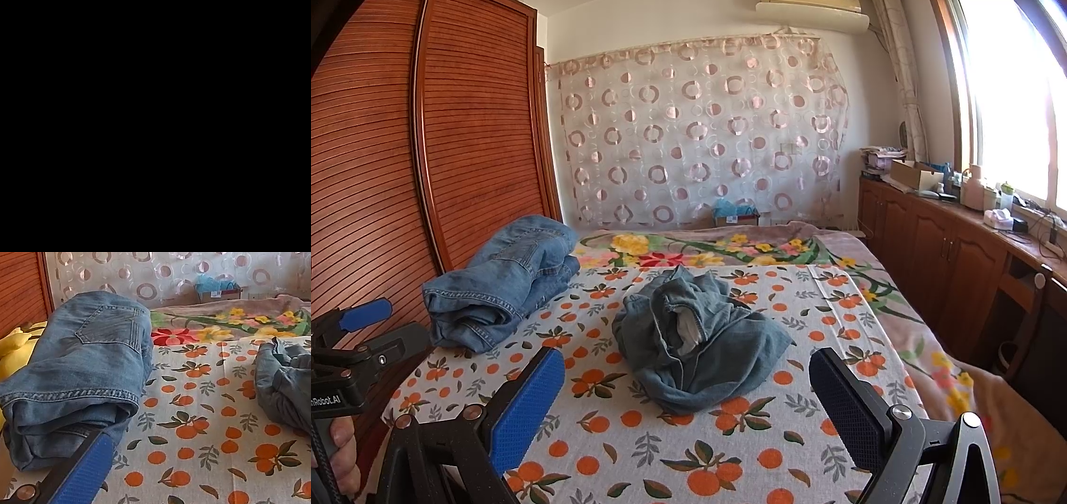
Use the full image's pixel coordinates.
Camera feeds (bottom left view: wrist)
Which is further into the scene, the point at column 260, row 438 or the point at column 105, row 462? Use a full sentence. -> From the camera's viewpoint, the farther of the point at column 260, row 438 and the point at column 105, row 462 is the point at column 260, row 438.
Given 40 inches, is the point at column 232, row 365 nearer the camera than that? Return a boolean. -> true
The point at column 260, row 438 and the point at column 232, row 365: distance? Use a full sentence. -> The actual distance between the point at column 260, row 438 and the point at column 232, row 365 is close to 7.0 inches.
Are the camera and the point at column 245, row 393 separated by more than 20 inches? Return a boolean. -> false
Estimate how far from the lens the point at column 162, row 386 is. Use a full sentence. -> The distance from the camera to the point at column 162, row 386 comes out to 17.5 inches.
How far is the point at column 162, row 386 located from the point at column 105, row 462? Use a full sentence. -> The actual distance between the point at column 162, row 386 and the point at column 105, row 462 is close to 13.1 inches.
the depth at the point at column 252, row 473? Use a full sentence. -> The photo places the point at column 252, row 473 at a depth of 10.9 inches.
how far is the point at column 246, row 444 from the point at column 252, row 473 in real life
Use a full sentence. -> A string stretched from the point at column 252, row 473 to the point at column 246, row 444 would measure 1.8 inches.
